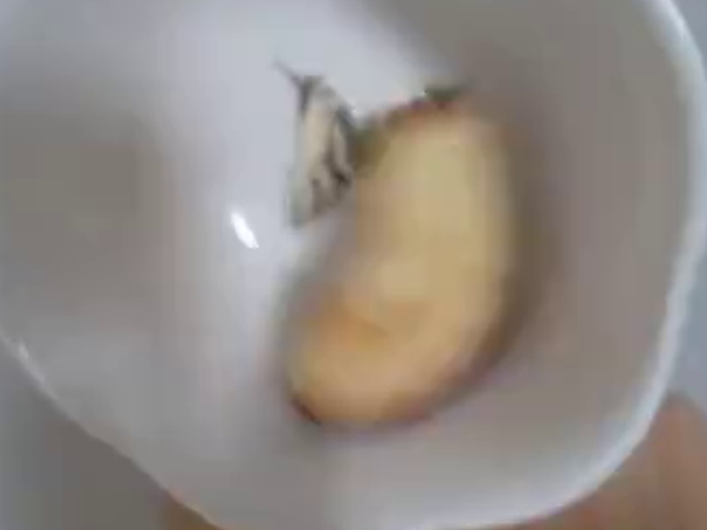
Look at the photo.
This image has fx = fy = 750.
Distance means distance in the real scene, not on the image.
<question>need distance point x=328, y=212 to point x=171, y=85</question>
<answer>They're about 4.8 centimeters apart.</answer>
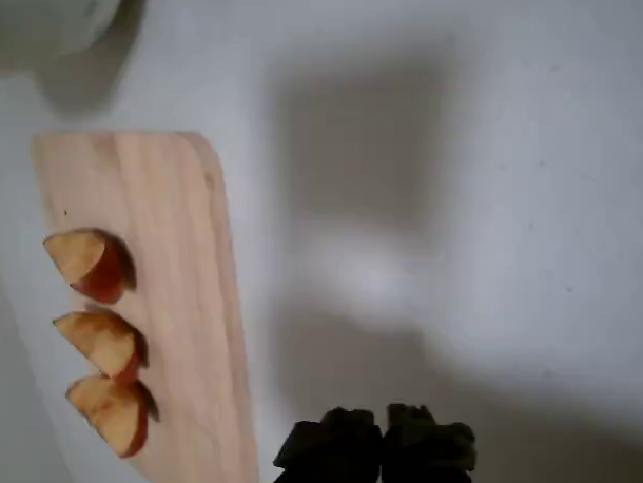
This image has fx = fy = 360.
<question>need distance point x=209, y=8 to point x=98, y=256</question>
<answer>They're about 9.0 centimeters apart.</answer>
